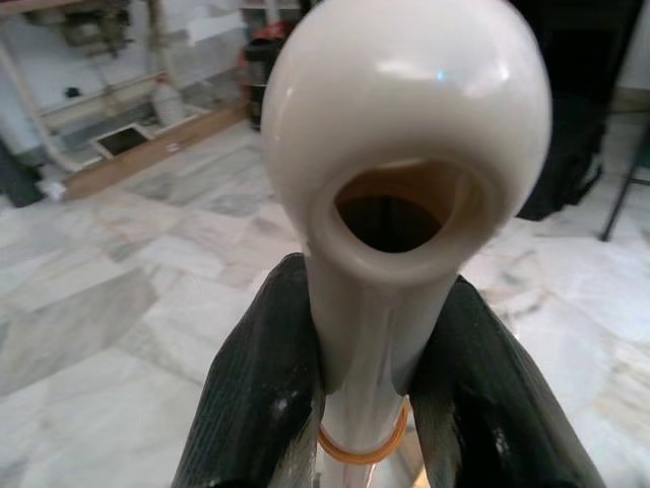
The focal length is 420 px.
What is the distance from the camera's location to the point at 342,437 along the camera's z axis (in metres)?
0.095

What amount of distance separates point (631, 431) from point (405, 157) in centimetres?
100.8

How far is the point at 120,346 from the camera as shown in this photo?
1054 mm

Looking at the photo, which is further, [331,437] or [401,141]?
[331,437]

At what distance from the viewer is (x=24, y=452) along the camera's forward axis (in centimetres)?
87.5

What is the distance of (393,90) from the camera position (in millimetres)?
67

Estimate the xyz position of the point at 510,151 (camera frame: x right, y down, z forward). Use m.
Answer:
(0.033, -0.016, 0.074)

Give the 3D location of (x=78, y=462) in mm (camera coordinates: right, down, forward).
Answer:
(-511, 456, 848)

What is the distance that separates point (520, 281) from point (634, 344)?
26.9cm

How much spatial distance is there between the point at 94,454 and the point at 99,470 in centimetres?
3.6

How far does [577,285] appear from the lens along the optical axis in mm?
1041

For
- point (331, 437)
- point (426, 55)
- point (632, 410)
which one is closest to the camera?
point (426, 55)

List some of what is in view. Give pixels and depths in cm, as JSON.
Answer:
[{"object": "cream brush handle", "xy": [407, 153], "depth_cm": 7.4}]

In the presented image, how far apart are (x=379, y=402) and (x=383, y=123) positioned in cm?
5.3

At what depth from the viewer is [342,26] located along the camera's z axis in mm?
68

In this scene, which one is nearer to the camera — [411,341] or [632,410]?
[411,341]

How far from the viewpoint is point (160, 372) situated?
0.978 meters

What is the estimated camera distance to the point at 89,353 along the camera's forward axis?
1.048 meters
